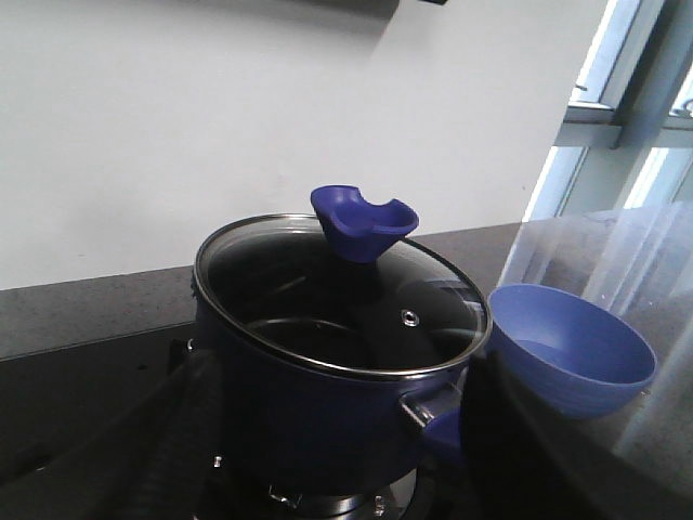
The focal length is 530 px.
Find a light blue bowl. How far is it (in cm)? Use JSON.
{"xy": [580, 358], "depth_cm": 52.0}
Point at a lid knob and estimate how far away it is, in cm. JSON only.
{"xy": [360, 228], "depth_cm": 28.6}
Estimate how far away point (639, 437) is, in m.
0.47
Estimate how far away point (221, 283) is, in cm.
27.8
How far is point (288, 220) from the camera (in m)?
0.35
